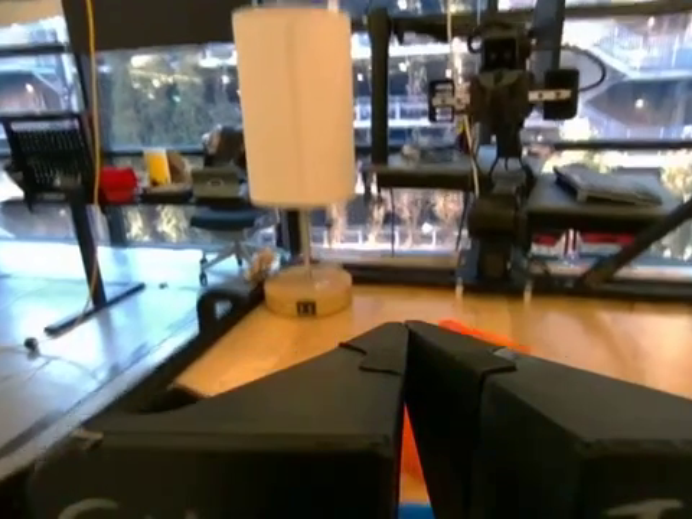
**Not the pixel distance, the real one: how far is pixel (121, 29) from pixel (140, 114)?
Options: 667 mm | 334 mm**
667 mm

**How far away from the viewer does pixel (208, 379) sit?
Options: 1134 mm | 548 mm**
548 mm

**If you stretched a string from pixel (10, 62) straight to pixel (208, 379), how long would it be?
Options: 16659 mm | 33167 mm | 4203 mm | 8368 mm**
4203 mm

